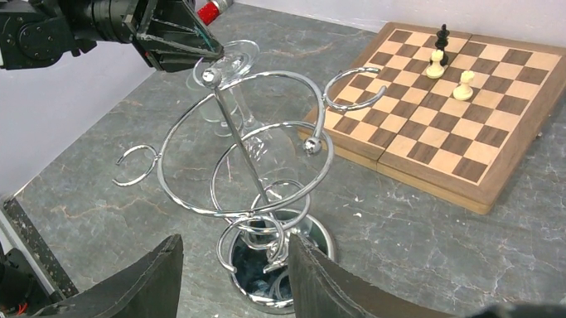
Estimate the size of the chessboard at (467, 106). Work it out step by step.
Actual size ≈ 28.8 cm
Opposite edges: (355, 59), (536, 135)
Size in the image = √((536 - 355)² + (135 - 59)²) = 196 px
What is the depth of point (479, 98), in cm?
49.6
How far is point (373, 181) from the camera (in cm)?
50.6
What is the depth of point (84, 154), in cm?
75.4
